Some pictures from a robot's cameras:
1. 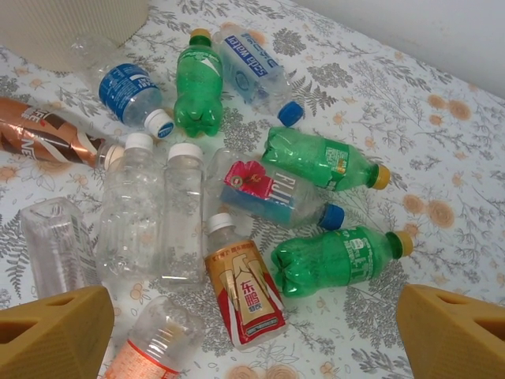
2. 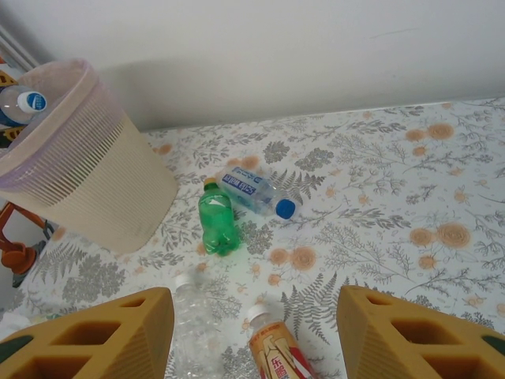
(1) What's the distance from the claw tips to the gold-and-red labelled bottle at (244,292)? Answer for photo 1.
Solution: The gold-and-red labelled bottle at (244,292) is 207 millimeters away.
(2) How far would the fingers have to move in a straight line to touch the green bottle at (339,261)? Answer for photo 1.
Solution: Looks like 244 millimeters.
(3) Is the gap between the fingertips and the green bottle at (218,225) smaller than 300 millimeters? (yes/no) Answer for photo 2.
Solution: no
